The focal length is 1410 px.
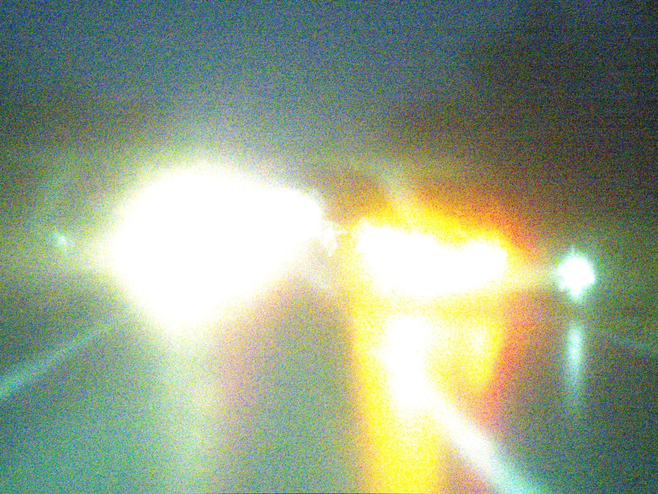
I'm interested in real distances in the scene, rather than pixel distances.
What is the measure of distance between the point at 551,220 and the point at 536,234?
223 centimetres

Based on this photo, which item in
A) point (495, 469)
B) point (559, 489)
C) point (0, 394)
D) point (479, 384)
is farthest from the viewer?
point (479, 384)

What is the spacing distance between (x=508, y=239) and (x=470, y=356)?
2.15m

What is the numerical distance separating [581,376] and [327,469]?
1904cm

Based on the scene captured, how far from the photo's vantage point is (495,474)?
8751mm

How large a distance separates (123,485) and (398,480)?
1629 mm

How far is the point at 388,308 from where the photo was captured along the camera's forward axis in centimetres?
2509

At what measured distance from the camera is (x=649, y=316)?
26.5 m

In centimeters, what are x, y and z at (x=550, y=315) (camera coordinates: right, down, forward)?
(422, 130, 2700)

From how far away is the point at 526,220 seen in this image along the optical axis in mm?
24957

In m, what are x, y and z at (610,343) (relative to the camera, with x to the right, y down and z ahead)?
(5.34, 1.83, 26.85)

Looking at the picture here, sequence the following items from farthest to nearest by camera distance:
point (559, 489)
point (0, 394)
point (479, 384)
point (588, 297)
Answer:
point (588, 297) → point (479, 384) → point (0, 394) → point (559, 489)

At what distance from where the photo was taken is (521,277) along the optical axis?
24993 millimetres

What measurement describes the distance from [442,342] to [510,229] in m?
2.31

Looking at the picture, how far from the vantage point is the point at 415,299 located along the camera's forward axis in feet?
81.9

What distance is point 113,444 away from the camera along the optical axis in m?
9.62

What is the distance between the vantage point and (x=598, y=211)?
26900mm

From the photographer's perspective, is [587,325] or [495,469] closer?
[495,469]

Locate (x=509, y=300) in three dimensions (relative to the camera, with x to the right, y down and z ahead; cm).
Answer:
(320, 93, 2499)

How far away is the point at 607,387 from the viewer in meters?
26.9

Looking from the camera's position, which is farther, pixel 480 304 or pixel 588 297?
pixel 588 297

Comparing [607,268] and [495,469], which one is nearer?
[495,469]

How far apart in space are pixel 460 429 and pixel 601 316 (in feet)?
55.0
